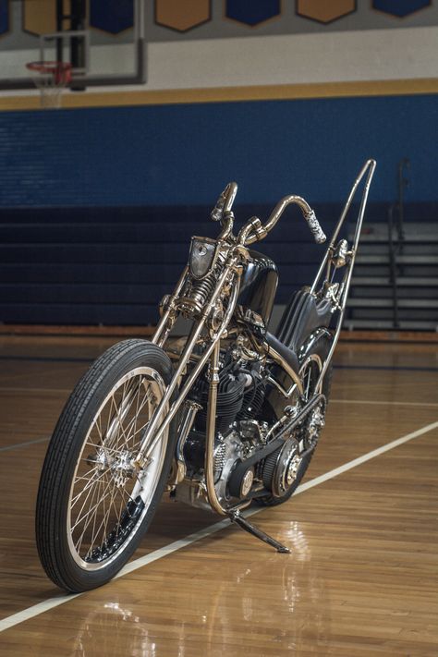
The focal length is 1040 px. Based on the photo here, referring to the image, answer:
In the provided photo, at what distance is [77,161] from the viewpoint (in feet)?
46.4

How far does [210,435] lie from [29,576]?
599mm

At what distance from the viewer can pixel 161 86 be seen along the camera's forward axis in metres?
13.9

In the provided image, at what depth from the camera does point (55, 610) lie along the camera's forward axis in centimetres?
240

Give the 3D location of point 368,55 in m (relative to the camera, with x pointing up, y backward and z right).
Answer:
(3.45, -13.12, 1.89)

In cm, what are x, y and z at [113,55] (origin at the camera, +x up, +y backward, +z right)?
(343, -1304, -133)

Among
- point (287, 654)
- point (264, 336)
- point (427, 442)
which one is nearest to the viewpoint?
point (287, 654)

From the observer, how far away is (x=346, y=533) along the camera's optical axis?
3186 millimetres

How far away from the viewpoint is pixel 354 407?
623 centimetres

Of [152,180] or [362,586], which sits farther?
[152,180]

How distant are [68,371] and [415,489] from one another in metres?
5.05

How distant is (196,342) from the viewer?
279 centimetres

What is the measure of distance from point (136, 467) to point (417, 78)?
445 inches

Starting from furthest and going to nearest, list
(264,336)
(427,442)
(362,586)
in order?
(427,442)
(264,336)
(362,586)

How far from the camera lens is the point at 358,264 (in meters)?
12.9

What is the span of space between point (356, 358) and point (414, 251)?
333 centimetres

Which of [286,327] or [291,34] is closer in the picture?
[286,327]

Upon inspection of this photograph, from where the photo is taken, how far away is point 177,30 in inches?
541

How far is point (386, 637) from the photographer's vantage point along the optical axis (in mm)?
2250

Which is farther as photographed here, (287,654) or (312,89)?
(312,89)

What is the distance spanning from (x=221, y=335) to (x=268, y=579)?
0.66m

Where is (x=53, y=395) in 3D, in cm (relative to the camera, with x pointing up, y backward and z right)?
(-44, -681, -109)

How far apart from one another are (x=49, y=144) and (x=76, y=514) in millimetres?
11348
